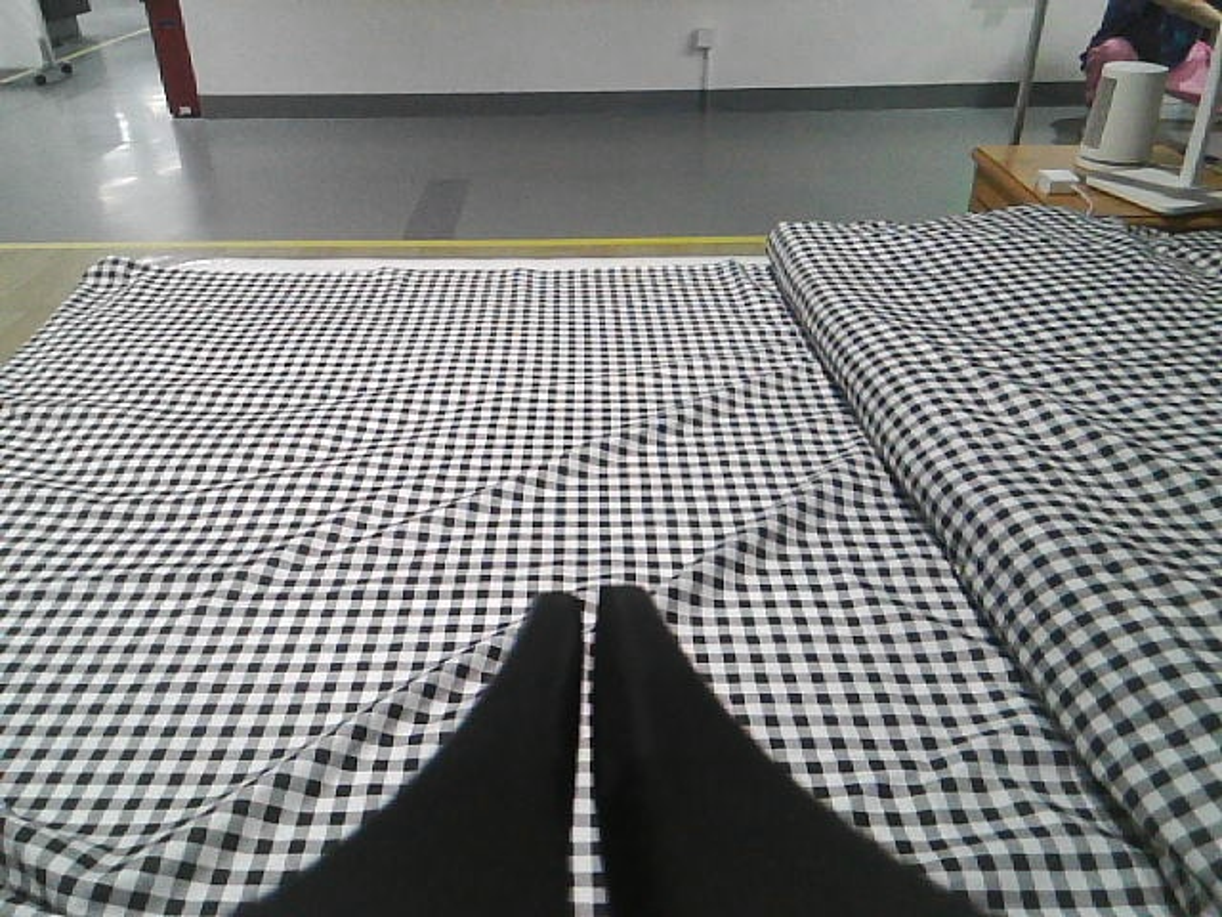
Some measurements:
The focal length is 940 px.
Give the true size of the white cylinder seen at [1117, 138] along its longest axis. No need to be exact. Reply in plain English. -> around 0.2 meters
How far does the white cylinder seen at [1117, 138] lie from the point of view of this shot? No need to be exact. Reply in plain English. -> Somewhere near 1.8 meters.
